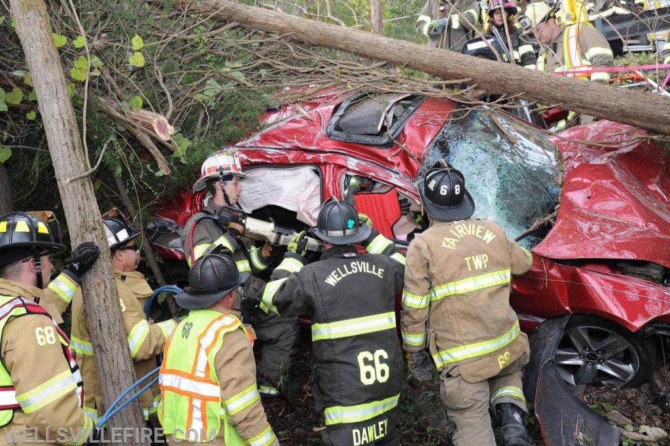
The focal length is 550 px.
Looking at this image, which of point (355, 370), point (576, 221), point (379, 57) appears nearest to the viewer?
point (355, 370)

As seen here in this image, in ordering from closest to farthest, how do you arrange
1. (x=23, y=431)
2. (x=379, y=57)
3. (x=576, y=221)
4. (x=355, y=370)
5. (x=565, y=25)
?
1. (x=23, y=431)
2. (x=355, y=370)
3. (x=576, y=221)
4. (x=379, y=57)
5. (x=565, y=25)

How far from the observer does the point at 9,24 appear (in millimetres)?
4305

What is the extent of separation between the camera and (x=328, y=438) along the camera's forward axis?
314 cm

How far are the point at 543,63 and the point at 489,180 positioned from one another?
396 centimetres

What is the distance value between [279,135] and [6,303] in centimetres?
281

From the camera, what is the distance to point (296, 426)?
13.7 ft

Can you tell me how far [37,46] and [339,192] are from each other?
2299mm

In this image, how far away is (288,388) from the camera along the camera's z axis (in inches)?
168

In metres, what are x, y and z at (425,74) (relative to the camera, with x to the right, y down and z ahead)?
(0.99, -1.61, 5.94)

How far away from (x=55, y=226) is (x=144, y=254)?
1.81 m

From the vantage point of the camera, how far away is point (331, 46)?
573 centimetres

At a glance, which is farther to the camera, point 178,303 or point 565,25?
point 565,25

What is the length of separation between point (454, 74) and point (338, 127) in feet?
4.06

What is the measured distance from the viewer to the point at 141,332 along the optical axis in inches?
133

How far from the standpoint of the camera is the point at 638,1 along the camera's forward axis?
8.14m

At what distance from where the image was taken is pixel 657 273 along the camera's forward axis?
376 cm

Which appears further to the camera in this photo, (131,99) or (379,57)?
(379,57)

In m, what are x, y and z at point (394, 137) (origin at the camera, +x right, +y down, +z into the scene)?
(0.49, -0.70, 4.47)

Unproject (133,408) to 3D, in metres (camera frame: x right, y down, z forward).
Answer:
(-1.22, 1.12, 3.30)

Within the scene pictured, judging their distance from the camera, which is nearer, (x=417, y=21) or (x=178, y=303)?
(x=178, y=303)

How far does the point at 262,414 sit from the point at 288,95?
11.3 feet

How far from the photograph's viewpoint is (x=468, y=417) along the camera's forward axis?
10.9 ft
